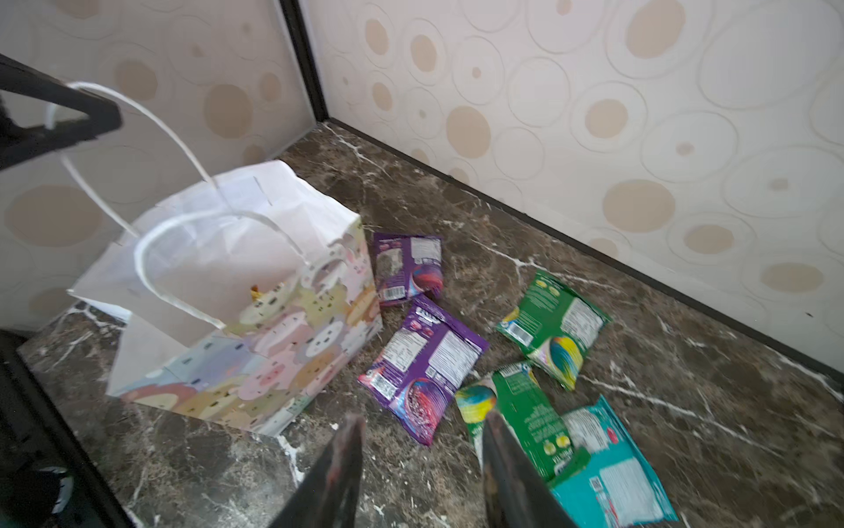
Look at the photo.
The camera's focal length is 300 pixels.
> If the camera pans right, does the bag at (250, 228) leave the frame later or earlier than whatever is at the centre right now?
earlier
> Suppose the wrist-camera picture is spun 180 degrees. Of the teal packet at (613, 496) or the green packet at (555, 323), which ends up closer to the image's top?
the teal packet
